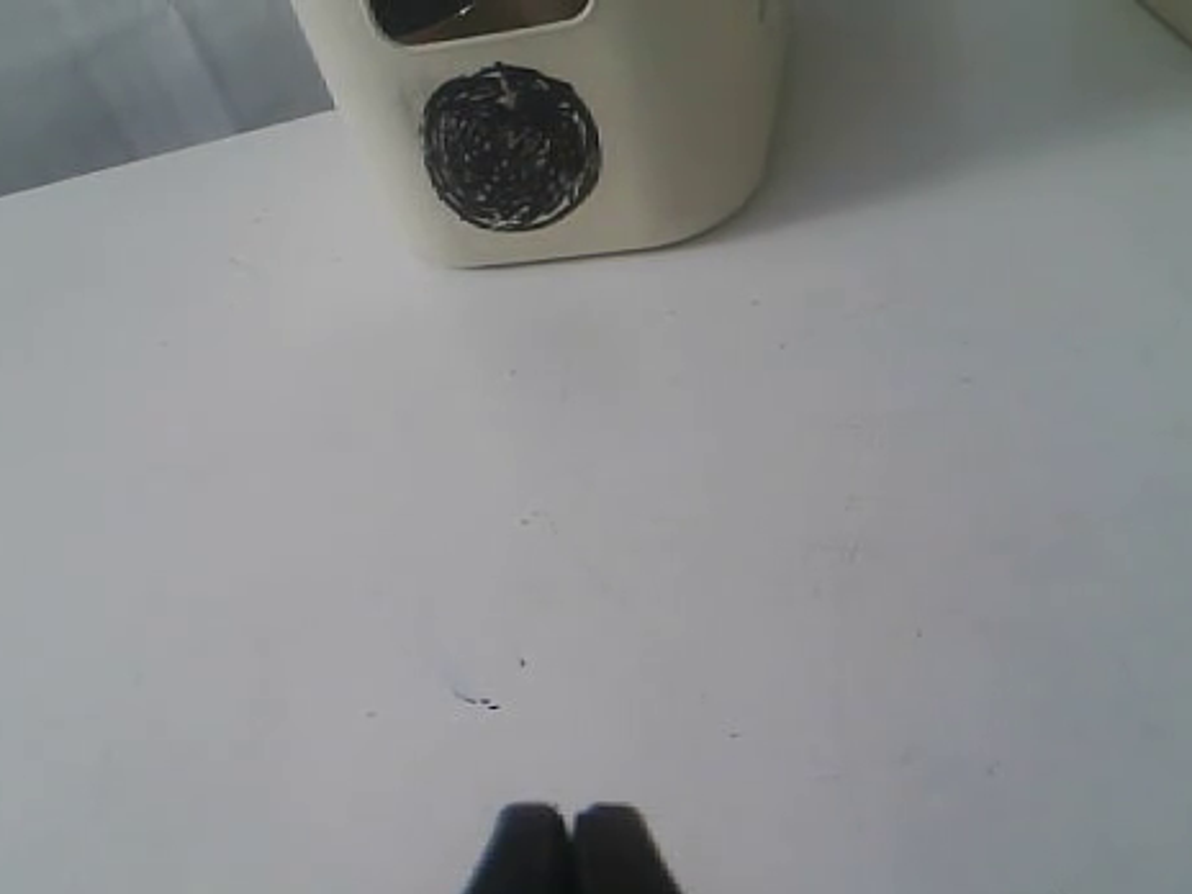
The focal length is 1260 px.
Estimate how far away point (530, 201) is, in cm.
47.3
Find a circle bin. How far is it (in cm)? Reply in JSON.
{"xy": [558, 129], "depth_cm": 44.9}
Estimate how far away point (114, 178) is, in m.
0.683
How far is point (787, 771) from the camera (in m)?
0.287
